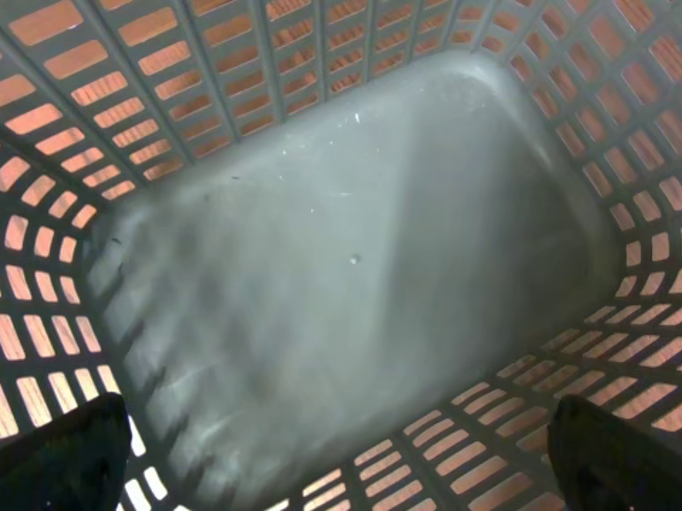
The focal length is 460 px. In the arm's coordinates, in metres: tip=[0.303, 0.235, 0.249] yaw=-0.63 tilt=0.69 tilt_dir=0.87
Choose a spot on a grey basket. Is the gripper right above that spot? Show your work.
Grey basket: at (60, 104)
Where the gripper would land: (314, 382)
Error right in the image ≈ -0.124 m
Error up in the image ≈ 0.127 m
Image right, in the arm's axes = (cos(yaw), sin(yaw)) = (cos(-0.63), sin(-0.63)) = (0.808, -0.589)
Image up, in the arm's axes = (-sin(yaw), cos(yaw)) = (0.589, 0.808)
Move = error right · image right + error up · image up = -0.124 · (0.808, -0.589) + 0.127 · (0.589, 0.808) = (-0.025, 0.176) m
New position = tip + move = (0.303, 0.235) + (-0.025, 0.176) = (0.278, 0.411) m
Length of the move = √((-0.025)² + 0.176²) = 0.178 m
Lined up (within 0.02 m)? 0.178 ≥ 0.02, so no
